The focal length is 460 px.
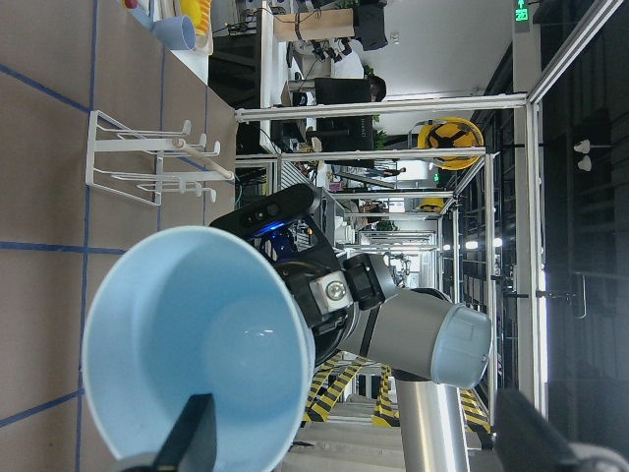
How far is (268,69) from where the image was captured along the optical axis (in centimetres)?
220.9

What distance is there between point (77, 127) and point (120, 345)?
69.2cm

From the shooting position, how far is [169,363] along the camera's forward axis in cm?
20.5

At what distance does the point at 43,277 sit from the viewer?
684 mm

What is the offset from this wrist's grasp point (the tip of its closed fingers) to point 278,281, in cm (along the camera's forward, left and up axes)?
(2.6, 2.8, 4.0)

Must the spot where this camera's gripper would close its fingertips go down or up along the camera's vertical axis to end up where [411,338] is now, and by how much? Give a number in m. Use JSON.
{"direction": "down", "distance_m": 0.031}

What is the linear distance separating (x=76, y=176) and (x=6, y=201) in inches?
5.78

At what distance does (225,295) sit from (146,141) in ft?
2.036

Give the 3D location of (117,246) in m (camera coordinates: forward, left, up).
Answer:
(0.864, 0.378, -0.016)

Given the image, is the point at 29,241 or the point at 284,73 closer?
the point at 29,241

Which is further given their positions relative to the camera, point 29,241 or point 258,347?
point 29,241

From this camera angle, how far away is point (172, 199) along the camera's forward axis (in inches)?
42.35

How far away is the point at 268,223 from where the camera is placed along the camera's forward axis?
0.323 metres

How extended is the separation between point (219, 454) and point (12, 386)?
0.591 metres

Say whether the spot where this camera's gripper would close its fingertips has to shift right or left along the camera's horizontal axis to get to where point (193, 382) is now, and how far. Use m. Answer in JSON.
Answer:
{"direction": "left", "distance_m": 0.071}

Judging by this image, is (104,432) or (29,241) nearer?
(104,432)

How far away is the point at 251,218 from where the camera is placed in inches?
12.80

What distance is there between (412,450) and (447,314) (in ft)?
0.718

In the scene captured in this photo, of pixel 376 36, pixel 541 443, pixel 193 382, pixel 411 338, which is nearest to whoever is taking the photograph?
pixel 541 443

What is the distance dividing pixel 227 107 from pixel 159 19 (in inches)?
14.30

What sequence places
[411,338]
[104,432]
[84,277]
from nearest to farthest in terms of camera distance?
[104,432]
[411,338]
[84,277]

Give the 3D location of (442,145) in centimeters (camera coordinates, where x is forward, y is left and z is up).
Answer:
(210.7, -58.0, 42.9)

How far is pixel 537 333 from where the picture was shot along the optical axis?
1.392 metres

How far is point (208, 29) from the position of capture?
4.410 ft

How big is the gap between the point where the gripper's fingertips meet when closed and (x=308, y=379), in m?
0.023

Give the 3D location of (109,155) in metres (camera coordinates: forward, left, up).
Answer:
(0.840, 0.383, 0.151)

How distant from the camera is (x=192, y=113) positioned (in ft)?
3.861
